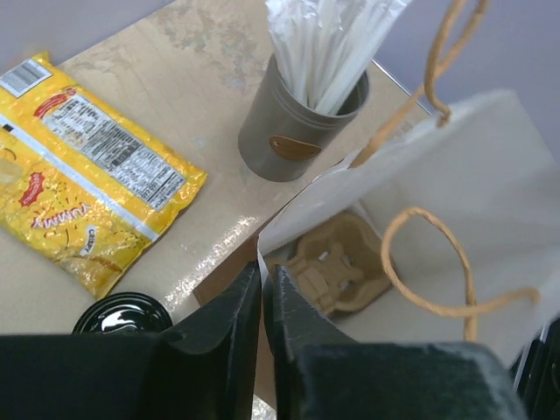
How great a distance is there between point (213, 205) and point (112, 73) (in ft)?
0.69

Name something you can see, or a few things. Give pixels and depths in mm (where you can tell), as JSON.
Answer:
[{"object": "moulded cardboard carrier", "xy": [337, 271]}, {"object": "yellow snack packet", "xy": [87, 175], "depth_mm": 348}, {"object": "loose black lid", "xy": [122, 314], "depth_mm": 331}]

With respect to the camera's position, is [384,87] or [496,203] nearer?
[496,203]

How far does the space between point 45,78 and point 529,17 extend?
0.61 m

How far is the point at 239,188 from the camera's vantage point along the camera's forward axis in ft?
1.42

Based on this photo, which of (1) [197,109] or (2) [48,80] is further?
(1) [197,109]

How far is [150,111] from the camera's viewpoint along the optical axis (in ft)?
1.39

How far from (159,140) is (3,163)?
14.7 centimetres

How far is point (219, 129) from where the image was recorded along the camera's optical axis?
449mm

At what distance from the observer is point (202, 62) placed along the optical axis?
473 millimetres

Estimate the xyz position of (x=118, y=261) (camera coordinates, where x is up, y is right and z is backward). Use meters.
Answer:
(-0.049, -0.168, -0.342)

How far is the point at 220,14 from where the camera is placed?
0.51 meters

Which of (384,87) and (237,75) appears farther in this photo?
(384,87)

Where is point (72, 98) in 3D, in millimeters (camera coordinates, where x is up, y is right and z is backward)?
(123, -229, -362)

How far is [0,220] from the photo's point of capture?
0.31m

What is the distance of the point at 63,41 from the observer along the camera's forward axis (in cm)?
39.1

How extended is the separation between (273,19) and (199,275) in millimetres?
266

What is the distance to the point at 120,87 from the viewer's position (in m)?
0.42
